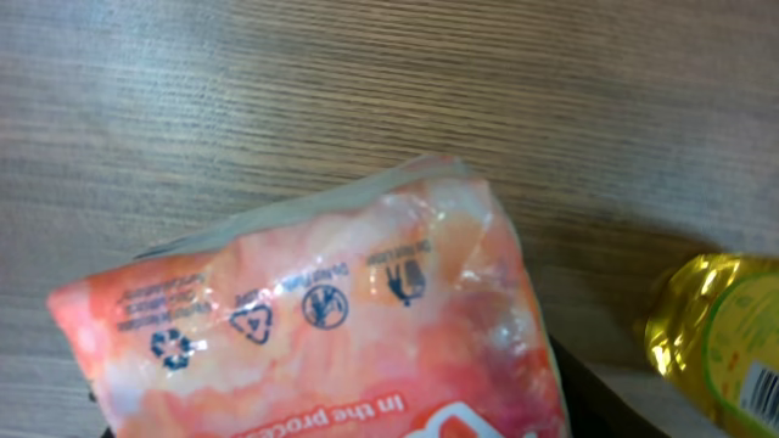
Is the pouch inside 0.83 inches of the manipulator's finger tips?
no

